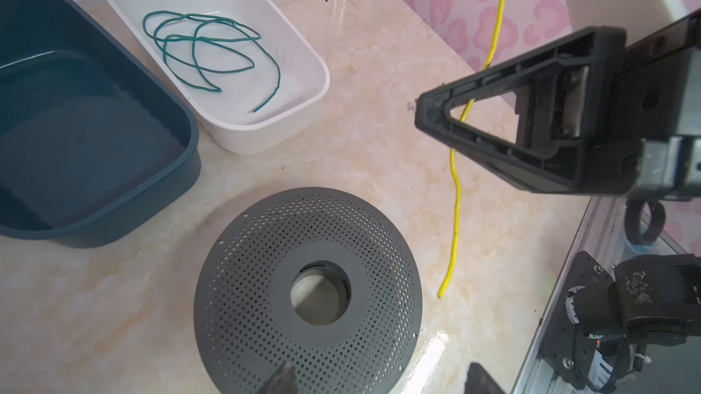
For someone standing behind the camera and looking the same way, is the white tub at (244, 133) to their right or left? Answer: Left.
If a grasp were aimed at the exact centre of this view, on which side of the gripper would the white tub at (244, 133) be, left or right? Answer: Left.
